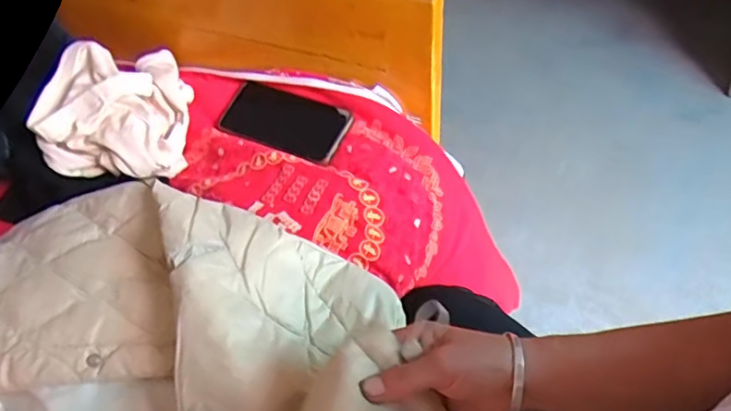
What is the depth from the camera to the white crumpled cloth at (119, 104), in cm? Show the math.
Opposite edges: (26, 121), (189, 120)
Actual size parallel to the image plane ≈ 19.5 cm
Size in the image = √((189 - 26)² + (121 - 120)²) = 163 px
Focal length ≈ 540 px
Depth = focal length × actual size / size in the image = 540 × 19.5 / 163 = 64.6 cm
